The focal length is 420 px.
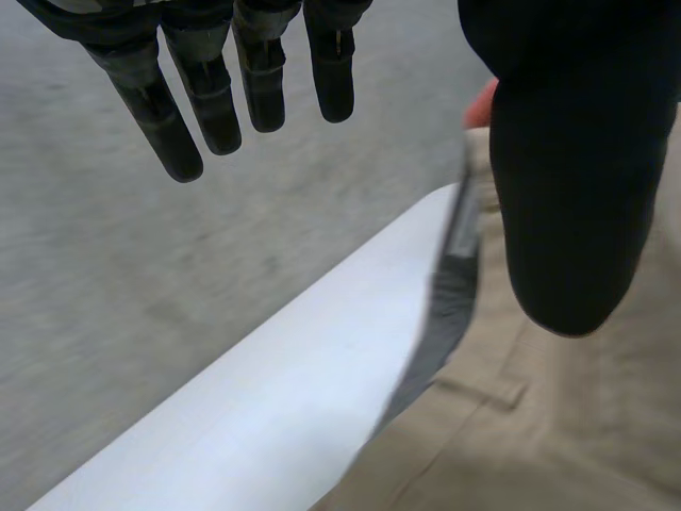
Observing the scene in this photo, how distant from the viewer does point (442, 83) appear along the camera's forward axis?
0.989 meters

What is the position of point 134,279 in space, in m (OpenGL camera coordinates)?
(-0.287, -0.028, -0.576)

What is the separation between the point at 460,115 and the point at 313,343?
75.8 centimetres

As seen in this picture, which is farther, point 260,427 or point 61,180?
point 61,180

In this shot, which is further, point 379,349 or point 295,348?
point 295,348

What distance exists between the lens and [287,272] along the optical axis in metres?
0.719

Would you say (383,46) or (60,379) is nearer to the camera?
(60,379)

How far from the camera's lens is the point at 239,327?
66.3 centimetres

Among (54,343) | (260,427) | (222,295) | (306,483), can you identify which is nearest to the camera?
(306,483)

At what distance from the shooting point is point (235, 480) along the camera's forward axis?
0.342 meters

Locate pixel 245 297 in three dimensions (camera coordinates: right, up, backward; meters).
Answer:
(-0.154, -0.062, -0.670)

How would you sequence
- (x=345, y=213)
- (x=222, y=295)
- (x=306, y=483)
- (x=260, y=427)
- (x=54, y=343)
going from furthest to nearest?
(x=345, y=213)
(x=222, y=295)
(x=54, y=343)
(x=260, y=427)
(x=306, y=483)

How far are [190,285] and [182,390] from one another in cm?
15.0

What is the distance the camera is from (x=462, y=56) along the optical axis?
1040 mm

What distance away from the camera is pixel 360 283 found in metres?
0.625

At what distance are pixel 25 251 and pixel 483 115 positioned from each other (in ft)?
2.048

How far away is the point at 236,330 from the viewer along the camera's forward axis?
2.161ft

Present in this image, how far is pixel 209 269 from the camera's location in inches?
25.15

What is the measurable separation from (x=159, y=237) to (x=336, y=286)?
27.3 centimetres

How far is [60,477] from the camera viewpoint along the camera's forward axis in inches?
20.17

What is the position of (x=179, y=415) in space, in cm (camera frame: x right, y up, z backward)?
(-20.0, -19.3, -51.3)

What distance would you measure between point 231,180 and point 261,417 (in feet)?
1.290

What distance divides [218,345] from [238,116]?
369 millimetres
